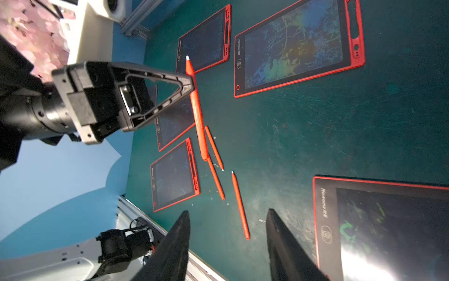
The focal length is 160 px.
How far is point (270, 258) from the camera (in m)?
0.09
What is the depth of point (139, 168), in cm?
60.9
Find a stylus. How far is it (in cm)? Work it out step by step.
Pixel: (211, 141)
Endpoints: (205, 125), (223, 171)
Span in the image = √((223 − 205)² + (171 − 125)²) = 49 px
True span ≈ 11.5 cm
Distance = focal length × true span / span in the image = 160 × 11.5 / 49 = 37.6 cm
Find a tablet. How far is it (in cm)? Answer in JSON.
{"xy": [301, 46], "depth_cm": 27.8}
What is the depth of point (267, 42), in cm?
32.2
